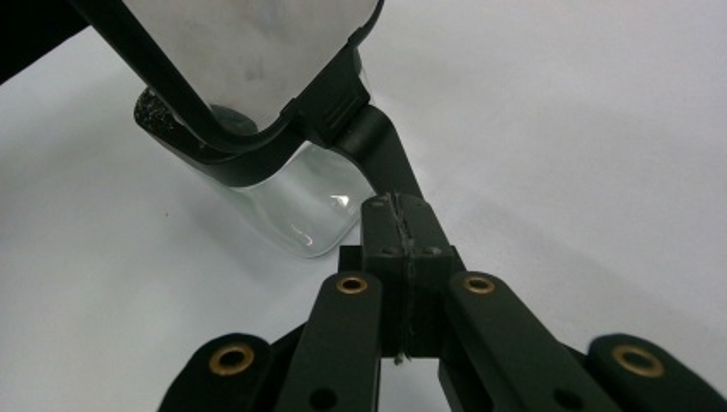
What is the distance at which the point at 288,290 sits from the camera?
175 mm

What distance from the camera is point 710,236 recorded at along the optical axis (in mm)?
137

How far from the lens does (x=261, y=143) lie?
0.092 metres

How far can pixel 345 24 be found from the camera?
97 millimetres

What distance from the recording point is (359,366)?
0.052 meters

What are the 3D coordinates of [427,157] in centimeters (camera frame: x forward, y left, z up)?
(19.3, -3.3, 2.5)

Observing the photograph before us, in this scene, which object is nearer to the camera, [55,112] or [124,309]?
[124,309]

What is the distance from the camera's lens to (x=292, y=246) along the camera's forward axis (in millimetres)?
187

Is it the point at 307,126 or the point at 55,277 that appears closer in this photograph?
the point at 307,126

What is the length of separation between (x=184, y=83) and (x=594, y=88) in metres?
0.192

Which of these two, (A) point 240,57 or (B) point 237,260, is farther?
(B) point 237,260

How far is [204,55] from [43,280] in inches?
9.34

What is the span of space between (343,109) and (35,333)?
223 mm

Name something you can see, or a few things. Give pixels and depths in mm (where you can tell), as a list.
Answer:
- clear container (299, 201)
- open lid (247, 52): 77 mm

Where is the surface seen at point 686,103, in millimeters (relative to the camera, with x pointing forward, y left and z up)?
(167, -146, 46)

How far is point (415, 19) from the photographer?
0.256 metres

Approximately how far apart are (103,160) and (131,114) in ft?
0.152

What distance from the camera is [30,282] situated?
0.746 feet
